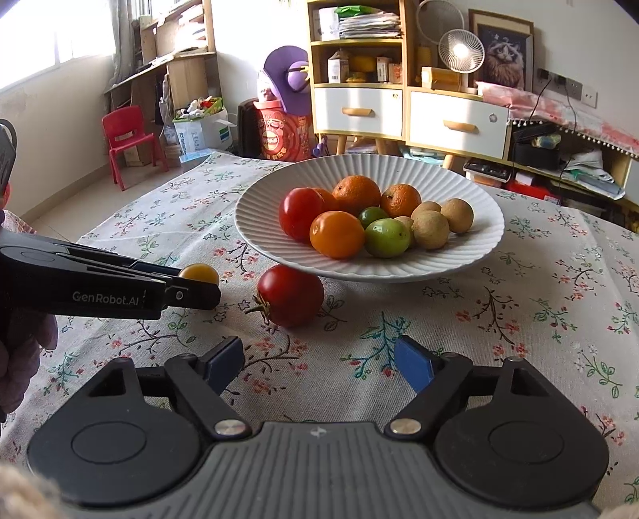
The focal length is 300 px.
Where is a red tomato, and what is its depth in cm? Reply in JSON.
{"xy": [302, 204], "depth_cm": 19.6}
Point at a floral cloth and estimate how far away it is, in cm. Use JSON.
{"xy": [553, 298], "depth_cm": 17.2}
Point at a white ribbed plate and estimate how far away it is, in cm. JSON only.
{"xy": [256, 209], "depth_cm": 22.9}
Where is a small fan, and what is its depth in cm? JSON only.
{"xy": [462, 53], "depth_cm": 78.7}
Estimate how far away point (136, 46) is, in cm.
151.0
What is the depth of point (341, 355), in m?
0.16
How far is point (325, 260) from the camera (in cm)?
18.1
